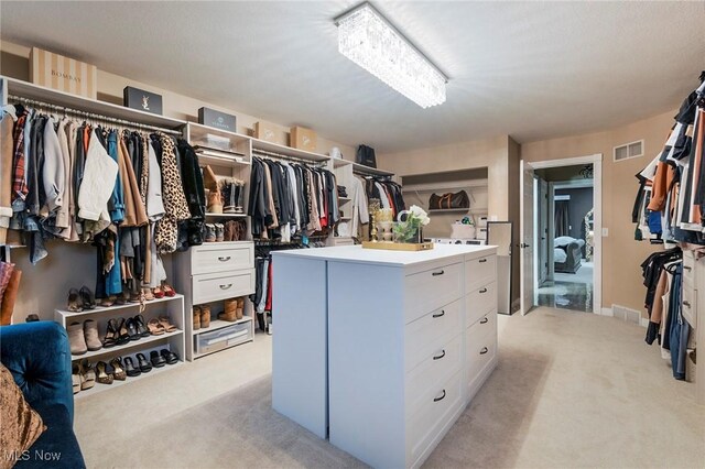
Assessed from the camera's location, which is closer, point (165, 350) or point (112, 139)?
point (112, 139)

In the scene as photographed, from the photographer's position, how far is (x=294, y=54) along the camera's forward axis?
2283 mm

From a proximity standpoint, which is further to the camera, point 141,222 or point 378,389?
point 141,222

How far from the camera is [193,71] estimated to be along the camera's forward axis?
2.52 m

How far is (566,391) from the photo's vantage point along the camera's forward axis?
2.19 meters

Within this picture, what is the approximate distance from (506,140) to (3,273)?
15.8 ft

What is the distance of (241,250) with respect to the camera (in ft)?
10.2

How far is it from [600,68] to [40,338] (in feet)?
12.4

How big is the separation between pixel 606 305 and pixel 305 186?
407cm

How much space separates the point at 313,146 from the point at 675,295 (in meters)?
3.58

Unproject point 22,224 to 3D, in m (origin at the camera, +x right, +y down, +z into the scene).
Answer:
(-2.00, -0.06, 1.97)

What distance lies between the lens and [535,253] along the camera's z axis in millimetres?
5328

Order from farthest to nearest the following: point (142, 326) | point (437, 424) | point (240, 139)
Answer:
1. point (240, 139)
2. point (142, 326)
3. point (437, 424)

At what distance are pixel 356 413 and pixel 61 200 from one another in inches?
85.1

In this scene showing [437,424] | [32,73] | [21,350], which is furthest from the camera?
[32,73]

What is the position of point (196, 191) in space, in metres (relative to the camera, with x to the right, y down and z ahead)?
(-1.26, -0.35, 2.62)

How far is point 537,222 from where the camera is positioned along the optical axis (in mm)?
5434

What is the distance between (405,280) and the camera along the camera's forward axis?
142cm

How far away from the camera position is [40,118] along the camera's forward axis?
205 cm

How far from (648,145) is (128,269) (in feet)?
17.3

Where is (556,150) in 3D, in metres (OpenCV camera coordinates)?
(2.81, -1.16, 4.46)

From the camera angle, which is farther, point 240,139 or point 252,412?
point 240,139

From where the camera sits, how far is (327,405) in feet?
5.64
